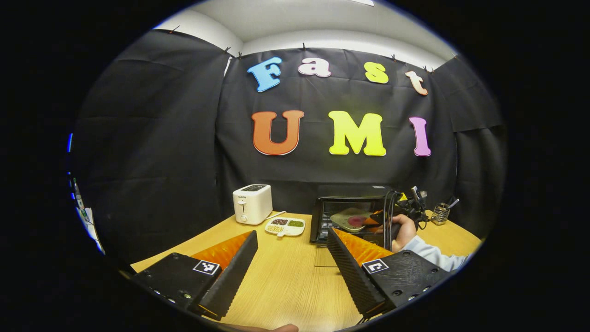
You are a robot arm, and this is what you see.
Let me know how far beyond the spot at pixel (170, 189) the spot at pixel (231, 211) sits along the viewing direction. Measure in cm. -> 32.3 cm
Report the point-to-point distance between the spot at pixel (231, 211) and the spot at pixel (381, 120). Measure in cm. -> 112.2 cm
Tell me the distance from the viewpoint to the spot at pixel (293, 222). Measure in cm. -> 56.6 cm
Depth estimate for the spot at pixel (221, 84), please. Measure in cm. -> 71.5 cm
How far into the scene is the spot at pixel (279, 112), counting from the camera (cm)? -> 80.9 cm
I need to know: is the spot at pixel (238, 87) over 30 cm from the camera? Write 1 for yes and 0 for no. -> 1
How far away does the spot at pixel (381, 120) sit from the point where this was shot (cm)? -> 72.3 cm
